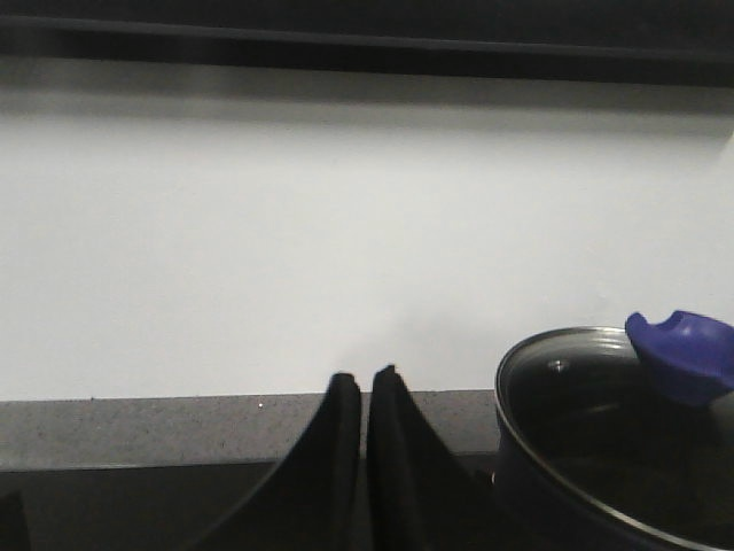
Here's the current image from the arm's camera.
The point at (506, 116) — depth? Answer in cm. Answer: Depth: 48.3 cm.
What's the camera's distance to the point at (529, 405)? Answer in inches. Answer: It's roughly 12.4 in from the lens.
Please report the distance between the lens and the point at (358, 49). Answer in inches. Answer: About 15.1 in from the camera.
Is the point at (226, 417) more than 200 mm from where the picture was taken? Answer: Yep.
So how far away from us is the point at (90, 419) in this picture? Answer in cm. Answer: Approximately 49.5 cm.
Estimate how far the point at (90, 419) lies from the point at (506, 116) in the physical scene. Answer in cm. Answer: About 44.4 cm apart.
